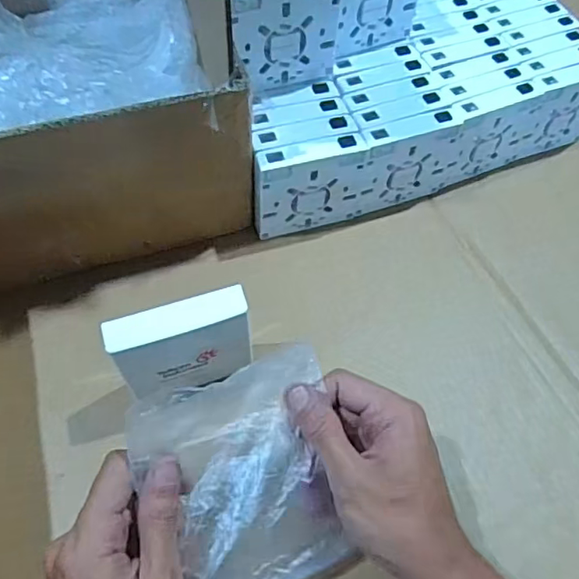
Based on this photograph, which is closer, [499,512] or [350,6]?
[499,512]

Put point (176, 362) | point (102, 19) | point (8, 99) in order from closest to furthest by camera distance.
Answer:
point (176, 362)
point (8, 99)
point (102, 19)

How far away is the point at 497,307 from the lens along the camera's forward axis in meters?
0.456

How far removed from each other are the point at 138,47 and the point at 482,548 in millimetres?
467

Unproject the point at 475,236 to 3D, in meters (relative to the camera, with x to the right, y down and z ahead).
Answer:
(0.166, -0.048, 0.493)

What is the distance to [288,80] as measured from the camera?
0.447m

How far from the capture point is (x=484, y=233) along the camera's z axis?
0.494 meters

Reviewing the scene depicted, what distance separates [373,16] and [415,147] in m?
0.119

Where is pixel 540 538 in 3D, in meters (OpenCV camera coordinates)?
(0.162, 0.161, 0.367)

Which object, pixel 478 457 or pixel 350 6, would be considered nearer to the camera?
pixel 478 457

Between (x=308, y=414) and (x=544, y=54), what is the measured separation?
39.9cm

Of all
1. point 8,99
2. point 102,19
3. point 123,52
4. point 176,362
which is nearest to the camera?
point 176,362

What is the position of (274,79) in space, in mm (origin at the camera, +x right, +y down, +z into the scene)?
(-12, -169, 443)

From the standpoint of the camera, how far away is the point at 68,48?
1.497 feet

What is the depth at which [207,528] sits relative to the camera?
31.0 cm

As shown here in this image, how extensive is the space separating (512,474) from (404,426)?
0.432 feet

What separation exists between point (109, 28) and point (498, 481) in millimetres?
491

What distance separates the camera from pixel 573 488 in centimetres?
38.5

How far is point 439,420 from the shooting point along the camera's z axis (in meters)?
0.403

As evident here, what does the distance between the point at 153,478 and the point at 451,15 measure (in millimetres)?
475

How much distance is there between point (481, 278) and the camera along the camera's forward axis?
0.470 metres

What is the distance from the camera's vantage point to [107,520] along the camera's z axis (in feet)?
0.948

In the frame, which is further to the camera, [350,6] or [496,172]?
[496,172]
